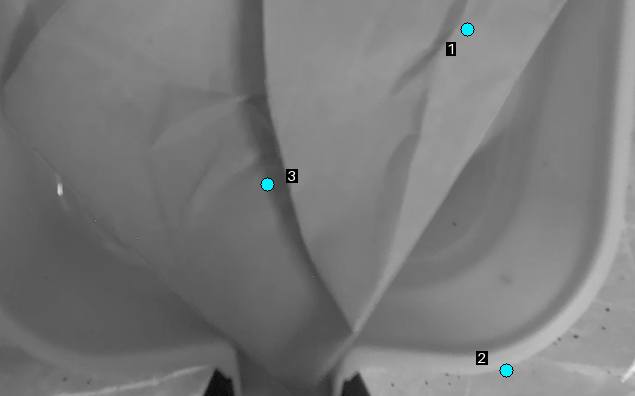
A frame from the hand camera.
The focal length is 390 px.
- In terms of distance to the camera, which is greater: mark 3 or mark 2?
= mark 2
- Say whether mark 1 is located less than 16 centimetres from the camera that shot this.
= Yes.
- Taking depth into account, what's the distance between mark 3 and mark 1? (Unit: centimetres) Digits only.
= 4.5
